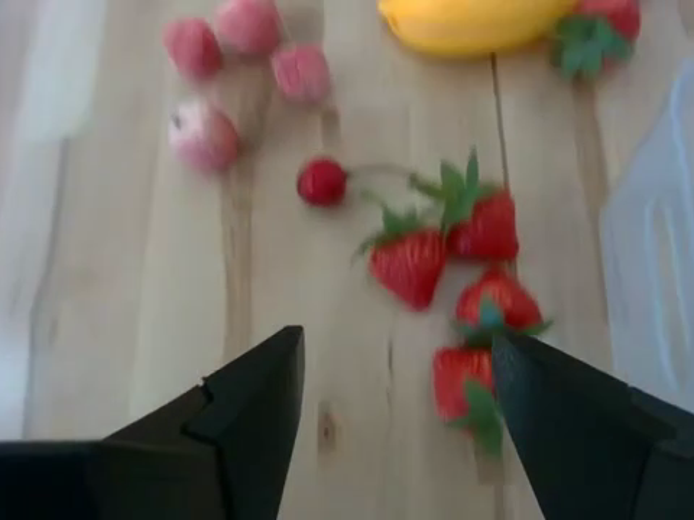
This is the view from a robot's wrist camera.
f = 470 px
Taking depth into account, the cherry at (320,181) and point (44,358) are 0.158 meters apart.
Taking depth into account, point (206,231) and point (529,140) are 0.160 meters apart.
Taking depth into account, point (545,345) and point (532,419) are 0.015 meters apart.
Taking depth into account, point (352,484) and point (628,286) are 0.141 meters apart.
